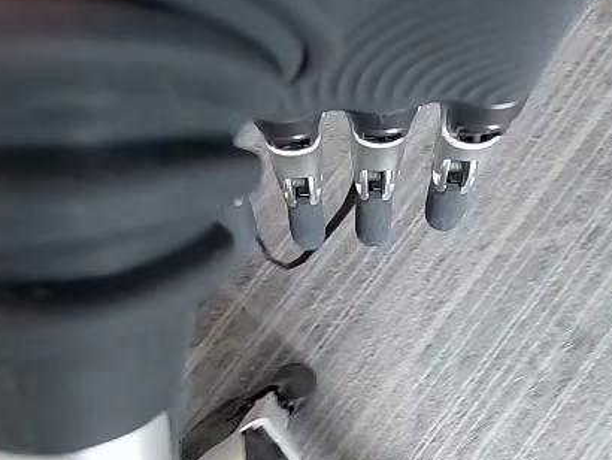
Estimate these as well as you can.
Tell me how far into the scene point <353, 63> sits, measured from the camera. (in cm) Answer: About 6.7 cm.
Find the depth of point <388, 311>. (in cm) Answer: 58.9 cm from the camera.
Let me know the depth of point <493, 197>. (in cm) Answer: Looks like 61.0 cm.
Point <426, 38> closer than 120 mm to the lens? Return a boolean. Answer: True
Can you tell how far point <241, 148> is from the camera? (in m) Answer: Its depth is about 0.065 m.
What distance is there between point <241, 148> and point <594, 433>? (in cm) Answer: About 71.1 cm, straight-line.
